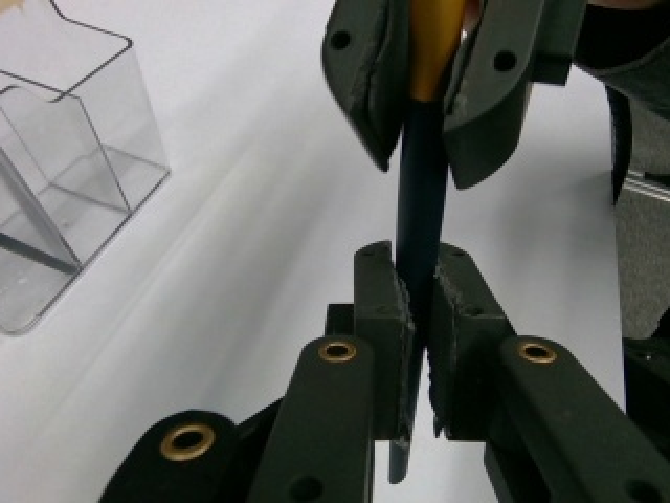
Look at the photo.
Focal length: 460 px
Q1. Is it the case that point (x=45, y=168) lies farther from the camera than point (x=601, y=130)? Yes or no?
A1. No.

Q2. Can you tell how far point (x=252, y=82) is from the camera in centimeters? Answer in a sentence.
A2. Relative to the camera, point (x=252, y=82) sits at a depth of 35.3 centimeters.

Q3. Point (x=599, y=263) — depth in centimeters? Answer in a sentence.
A3. Seen from the camera, point (x=599, y=263) lies at a depth of 27.4 centimeters.

Q4. Between point (x=195, y=298) and point (x=45, y=168), what's the distance in centimeters? Answer in a sentence.
A4. The real-world distance between point (x=195, y=298) and point (x=45, y=168) is approximately 8.9 centimeters.

